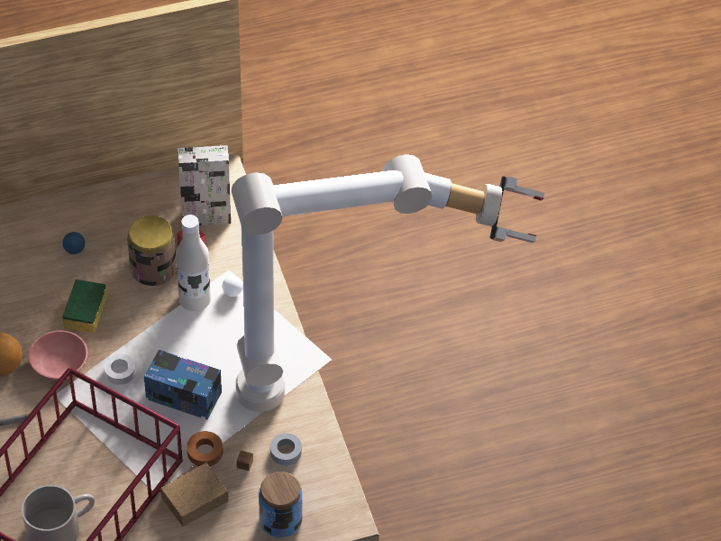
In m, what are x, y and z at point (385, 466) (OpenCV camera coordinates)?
(0.055, 0.436, 4.639)

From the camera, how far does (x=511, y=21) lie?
18.019 ft

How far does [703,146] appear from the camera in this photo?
17.194 feet

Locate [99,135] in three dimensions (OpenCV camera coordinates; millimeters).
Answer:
(-499, -258, 3990)

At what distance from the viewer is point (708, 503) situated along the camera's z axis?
15.095 ft

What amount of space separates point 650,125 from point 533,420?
3.150 feet

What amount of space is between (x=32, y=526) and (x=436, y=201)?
87.7 centimetres

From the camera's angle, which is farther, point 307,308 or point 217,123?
point 307,308

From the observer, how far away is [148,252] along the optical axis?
152.09 inches

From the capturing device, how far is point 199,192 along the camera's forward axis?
3958 mm

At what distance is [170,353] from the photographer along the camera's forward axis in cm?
376.1

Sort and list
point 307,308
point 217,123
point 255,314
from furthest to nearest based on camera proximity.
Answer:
point 307,308
point 217,123
point 255,314

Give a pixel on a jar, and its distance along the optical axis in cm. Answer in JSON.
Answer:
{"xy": [151, 251], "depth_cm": 386.1}

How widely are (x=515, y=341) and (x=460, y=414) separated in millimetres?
246

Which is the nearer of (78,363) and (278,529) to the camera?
(278,529)

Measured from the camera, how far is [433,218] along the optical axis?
16.655 ft

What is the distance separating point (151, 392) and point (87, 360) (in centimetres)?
15.7

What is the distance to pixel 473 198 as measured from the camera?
3.560m
